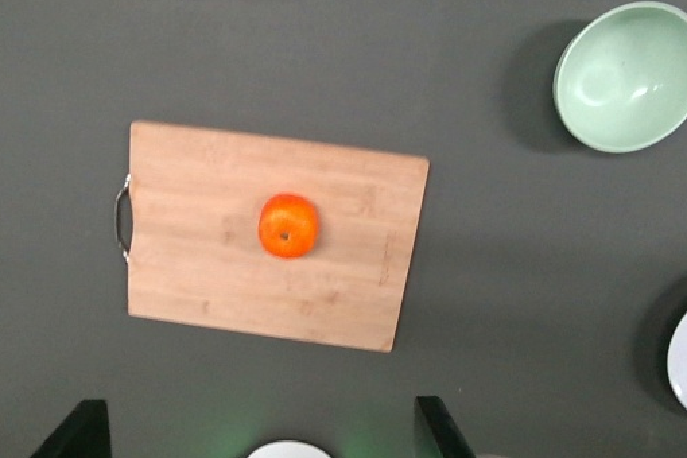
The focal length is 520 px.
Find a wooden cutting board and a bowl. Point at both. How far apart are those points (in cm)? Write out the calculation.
Wooden cutting board: pixel (201, 270), depth ≈ 62.2 cm
Bowl: pixel (632, 73), depth ≈ 52.8 cm
Difference across the image ≈ 50.0 cm
Depth difference = 62.2 − 52.8 = 9.4 cm
Distance = √(difference across the image² + depth difference²) = √(50.0² + 9.4²) = 50.9 cm
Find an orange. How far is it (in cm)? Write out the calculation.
Position in the image: (287, 218)
Opposite edges: (288, 193), (288, 257)
Apparent size = 257 − 193 = 64 px
True size ≈ 7.0 cm
Distance = focal length × true size / apparent size = 520 × 7.0 / 64 = 56.9 cm
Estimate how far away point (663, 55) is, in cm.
50.7
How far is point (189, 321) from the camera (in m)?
0.644
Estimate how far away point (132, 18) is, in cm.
55.2
